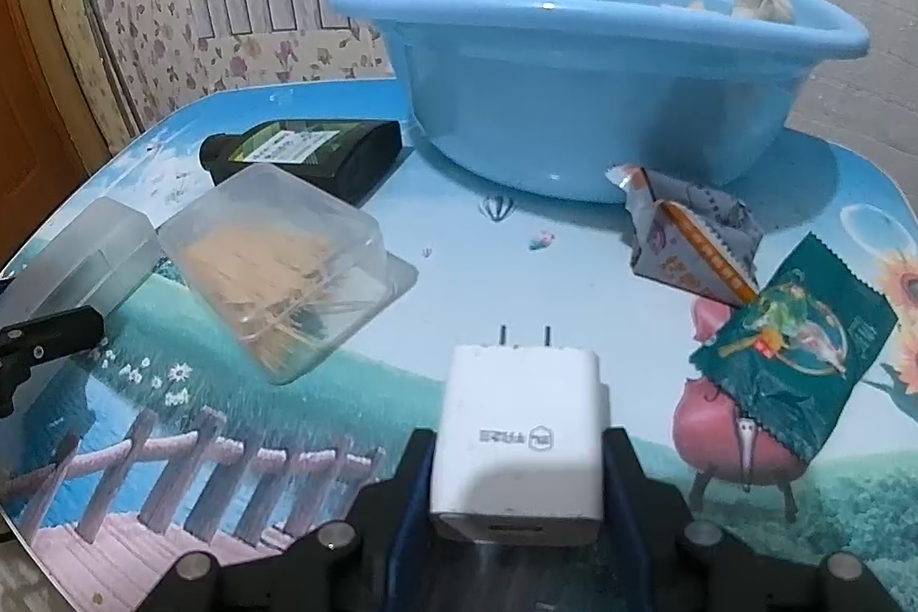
If something struck the green snack packet near column 793, row 353 on its right as seen in the photo, would the green snack packet near column 793, row 353 move toward the edge or the middle of the frame?
the middle
A box must be placed so both the green snack packet near column 793, row 353 and the white charger are to its left in the image. Which one should it sit just beside, the green snack packet near column 793, row 353 or the white charger?
the green snack packet
